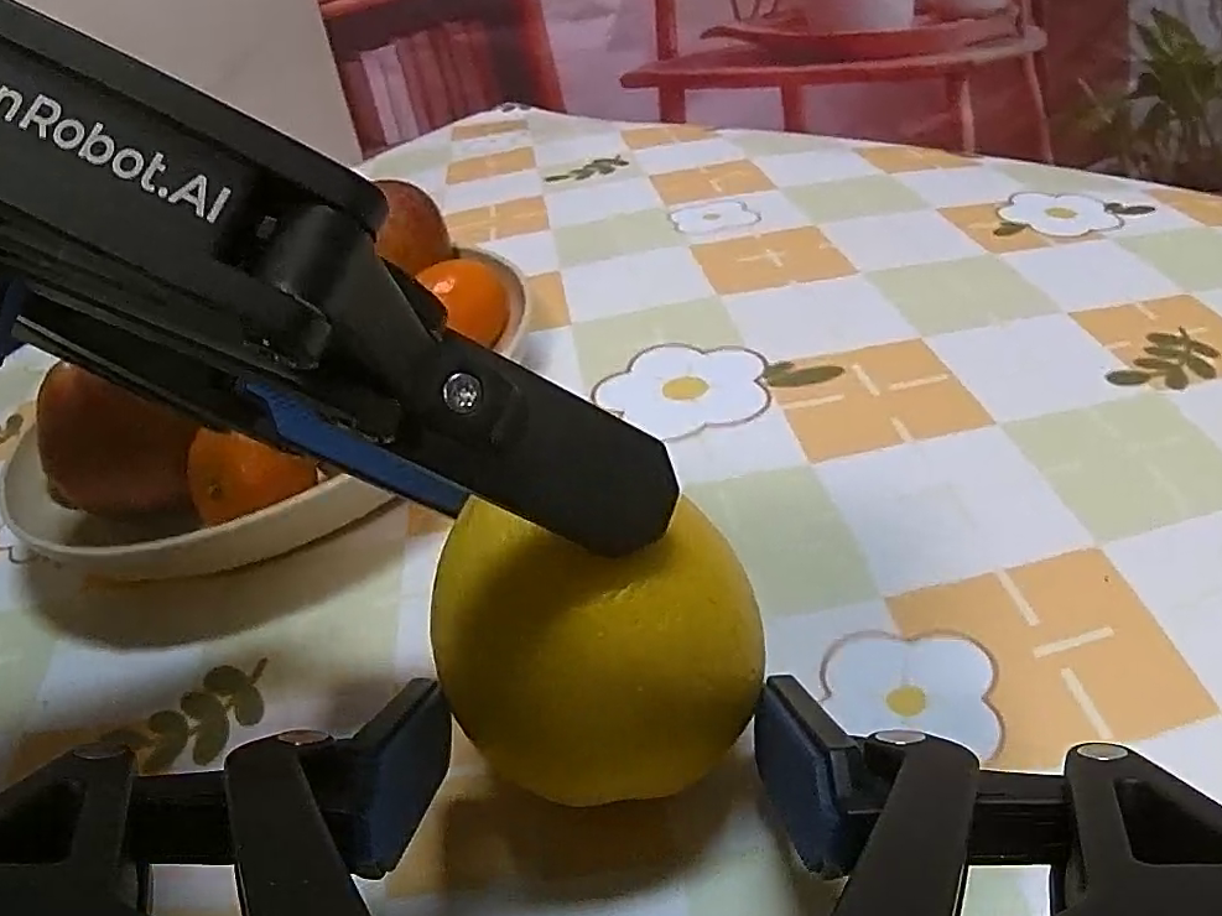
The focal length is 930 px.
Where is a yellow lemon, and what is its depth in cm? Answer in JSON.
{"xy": [599, 681], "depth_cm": 12.0}
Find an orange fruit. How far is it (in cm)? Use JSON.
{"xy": [235, 474], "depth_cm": 23.4}
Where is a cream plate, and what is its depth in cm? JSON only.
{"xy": [160, 547], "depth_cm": 22.4}
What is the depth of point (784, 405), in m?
0.267
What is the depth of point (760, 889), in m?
0.145
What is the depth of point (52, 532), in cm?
26.3
